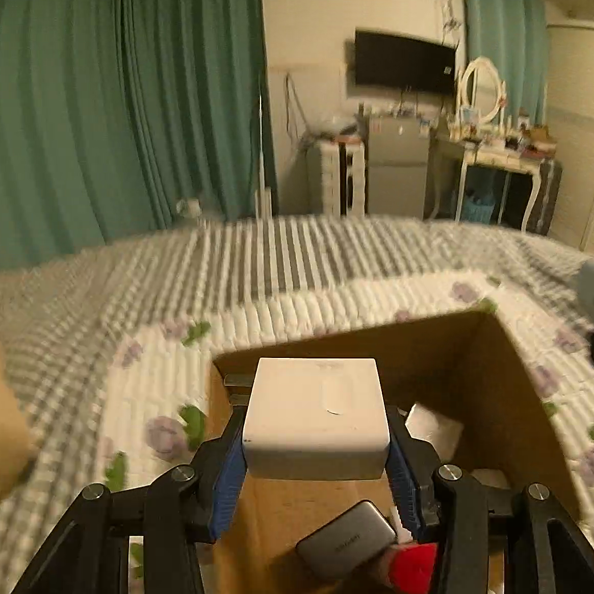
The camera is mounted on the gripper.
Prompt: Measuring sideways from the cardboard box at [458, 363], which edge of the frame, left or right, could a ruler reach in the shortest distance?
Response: Right.

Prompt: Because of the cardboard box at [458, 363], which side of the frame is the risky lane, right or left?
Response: Right.

